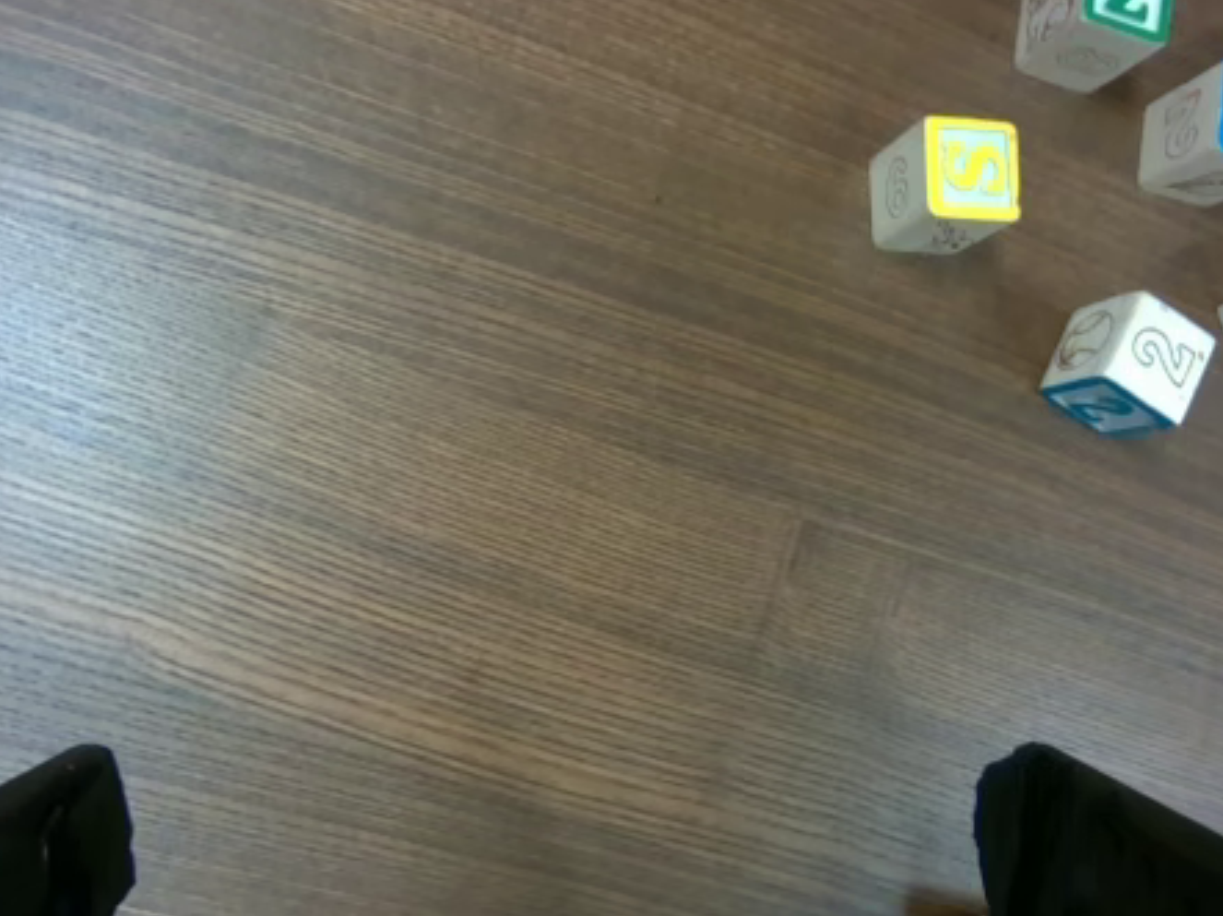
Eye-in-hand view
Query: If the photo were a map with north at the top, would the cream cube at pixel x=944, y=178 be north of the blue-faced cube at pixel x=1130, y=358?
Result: Yes
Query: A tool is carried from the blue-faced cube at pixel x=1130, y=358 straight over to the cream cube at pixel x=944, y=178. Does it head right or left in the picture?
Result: Left
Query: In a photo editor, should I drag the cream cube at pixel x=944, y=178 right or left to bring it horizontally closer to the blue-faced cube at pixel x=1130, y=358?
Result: Right
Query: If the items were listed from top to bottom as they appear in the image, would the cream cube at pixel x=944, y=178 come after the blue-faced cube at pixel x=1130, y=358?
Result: No
